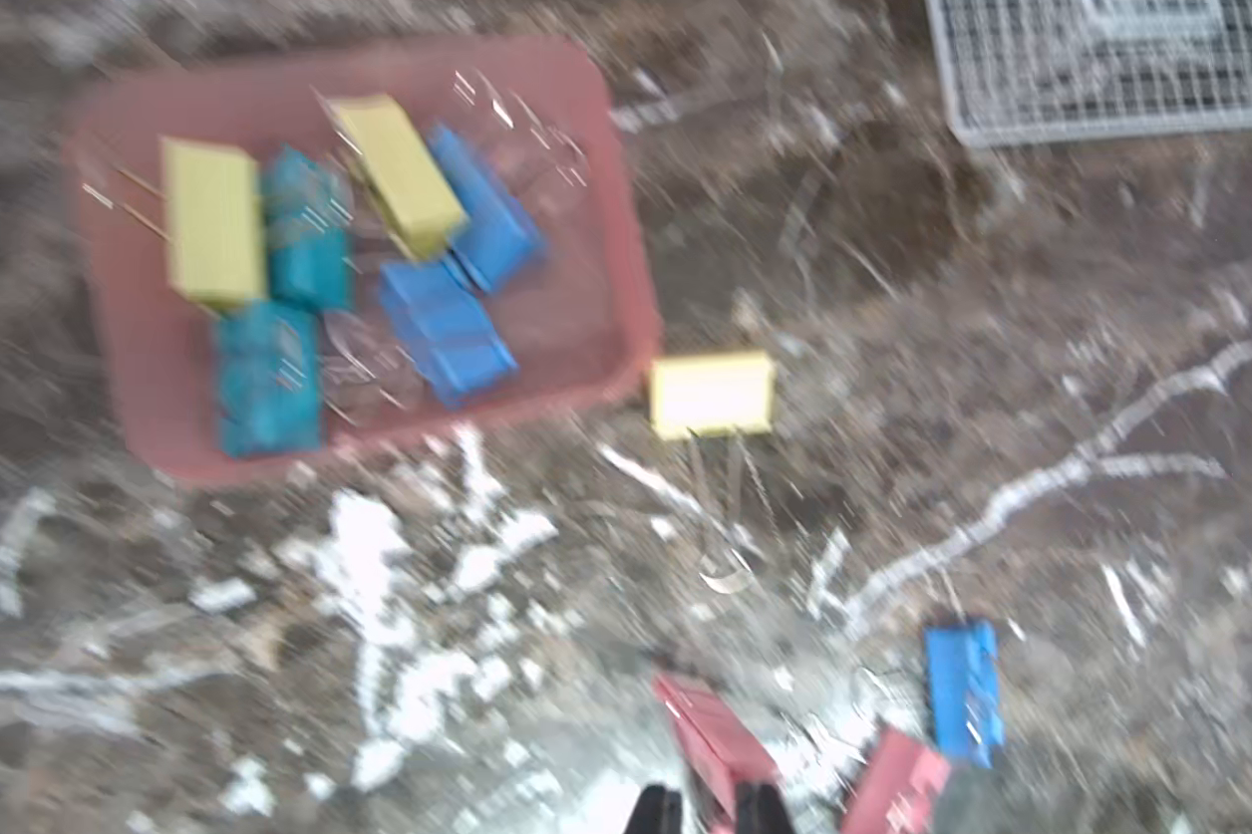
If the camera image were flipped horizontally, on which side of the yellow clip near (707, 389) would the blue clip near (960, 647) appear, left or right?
left
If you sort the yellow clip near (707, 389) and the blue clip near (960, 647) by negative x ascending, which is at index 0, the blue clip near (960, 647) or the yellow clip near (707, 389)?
the blue clip
